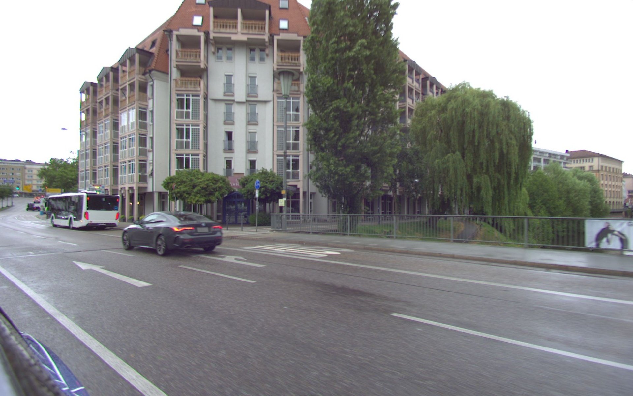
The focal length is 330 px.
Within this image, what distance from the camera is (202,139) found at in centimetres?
3122

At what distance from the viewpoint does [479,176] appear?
103 ft

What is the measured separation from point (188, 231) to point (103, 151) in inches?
1556

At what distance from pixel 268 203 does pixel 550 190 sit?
49.3 m

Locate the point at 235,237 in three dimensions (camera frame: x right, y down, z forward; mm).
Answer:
(-2299, 1184, 10009)

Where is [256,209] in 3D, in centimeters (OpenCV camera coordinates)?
(-548, 126, 3291)

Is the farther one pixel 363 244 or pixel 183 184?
pixel 183 184

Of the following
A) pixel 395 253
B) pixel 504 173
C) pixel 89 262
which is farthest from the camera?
pixel 504 173

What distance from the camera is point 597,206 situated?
69.0 m

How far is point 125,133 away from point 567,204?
71.7 m

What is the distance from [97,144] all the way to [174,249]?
4679cm

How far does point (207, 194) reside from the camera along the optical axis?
26.9m

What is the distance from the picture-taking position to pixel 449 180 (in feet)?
101

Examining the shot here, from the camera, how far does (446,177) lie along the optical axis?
101 ft

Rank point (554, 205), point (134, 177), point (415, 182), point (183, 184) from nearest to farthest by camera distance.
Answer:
point (183, 184) < point (415, 182) < point (134, 177) < point (554, 205)

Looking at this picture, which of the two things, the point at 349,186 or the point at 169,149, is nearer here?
the point at 349,186

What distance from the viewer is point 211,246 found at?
925 cm

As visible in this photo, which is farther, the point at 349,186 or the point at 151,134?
the point at 151,134

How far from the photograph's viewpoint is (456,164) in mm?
30694

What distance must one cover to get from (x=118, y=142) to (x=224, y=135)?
1669cm

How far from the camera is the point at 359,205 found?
2284cm

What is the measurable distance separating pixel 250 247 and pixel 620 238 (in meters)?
11.6

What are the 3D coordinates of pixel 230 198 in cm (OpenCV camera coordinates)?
(-804, 18, 3262)
